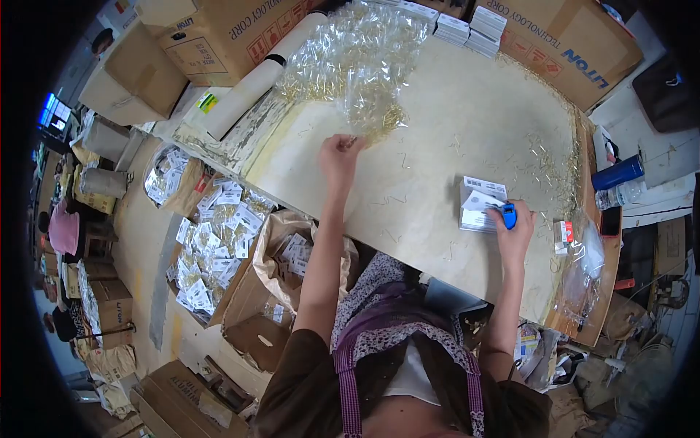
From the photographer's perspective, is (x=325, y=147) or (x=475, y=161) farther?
(x=475, y=161)

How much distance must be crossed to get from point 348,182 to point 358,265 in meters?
0.356

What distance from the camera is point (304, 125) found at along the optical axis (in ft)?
1.512

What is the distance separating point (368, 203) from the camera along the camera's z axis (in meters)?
0.435

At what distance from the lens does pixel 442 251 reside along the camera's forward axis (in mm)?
416

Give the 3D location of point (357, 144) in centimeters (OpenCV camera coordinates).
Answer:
(-2.1, -14.8, 40.0)

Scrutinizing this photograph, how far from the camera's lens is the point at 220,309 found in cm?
66.1

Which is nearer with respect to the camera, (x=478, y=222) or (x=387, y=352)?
(x=387, y=352)

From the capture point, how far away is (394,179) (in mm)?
440

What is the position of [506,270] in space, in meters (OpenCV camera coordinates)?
(0.244, 0.084, 0.336)

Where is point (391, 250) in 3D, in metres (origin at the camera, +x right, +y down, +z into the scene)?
(0.044, 0.051, 0.419)

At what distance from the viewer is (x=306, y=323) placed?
1.034ft

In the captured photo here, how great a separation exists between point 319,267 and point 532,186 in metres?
0.516

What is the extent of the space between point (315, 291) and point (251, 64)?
606mm

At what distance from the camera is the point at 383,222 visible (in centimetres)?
42.8

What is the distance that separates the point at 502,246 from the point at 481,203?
8.5 cm

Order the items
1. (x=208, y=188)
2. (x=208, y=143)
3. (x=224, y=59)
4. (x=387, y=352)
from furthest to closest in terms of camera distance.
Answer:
1. (x=208, y=188)
2. (x=208, y=143)
3. (x=224, y=59)
4. (x=387, y=352)

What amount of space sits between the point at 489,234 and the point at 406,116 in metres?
0.314

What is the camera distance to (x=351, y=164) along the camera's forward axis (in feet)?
1.246

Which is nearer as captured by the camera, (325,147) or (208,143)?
(325,147)

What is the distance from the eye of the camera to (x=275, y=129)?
461 millimetres

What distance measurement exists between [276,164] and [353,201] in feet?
0.631

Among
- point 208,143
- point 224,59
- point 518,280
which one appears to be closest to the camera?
point 518,280
